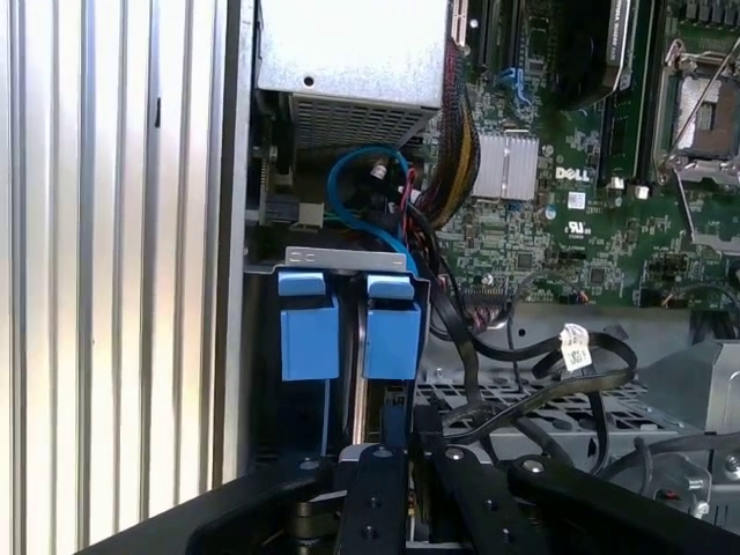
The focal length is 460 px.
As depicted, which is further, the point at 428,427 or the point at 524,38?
the point at 524,38

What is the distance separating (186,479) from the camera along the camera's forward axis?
1.059ft

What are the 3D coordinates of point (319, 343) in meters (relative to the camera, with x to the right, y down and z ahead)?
(-0.019, 0.022, 0.167)

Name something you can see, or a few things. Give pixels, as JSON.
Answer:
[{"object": "blue wire", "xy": [333, 183]}]

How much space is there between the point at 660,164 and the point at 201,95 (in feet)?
1.063

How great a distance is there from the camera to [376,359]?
17.0 centimetres

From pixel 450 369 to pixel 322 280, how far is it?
19.6 cm

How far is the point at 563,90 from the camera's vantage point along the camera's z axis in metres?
0.283

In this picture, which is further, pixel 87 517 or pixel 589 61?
pixel 87 517

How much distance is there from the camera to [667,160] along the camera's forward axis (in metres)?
0.324

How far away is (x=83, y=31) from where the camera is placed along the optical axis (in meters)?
0.283

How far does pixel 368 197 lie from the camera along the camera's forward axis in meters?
0.237

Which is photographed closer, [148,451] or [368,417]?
[368,417]

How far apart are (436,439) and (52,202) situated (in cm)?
29.3

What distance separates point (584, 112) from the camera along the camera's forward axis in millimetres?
314

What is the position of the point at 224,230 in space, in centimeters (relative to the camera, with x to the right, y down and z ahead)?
(-4.7, -1.7, 14.6)

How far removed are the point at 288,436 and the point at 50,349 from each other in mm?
178

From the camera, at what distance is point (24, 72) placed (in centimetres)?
28.0
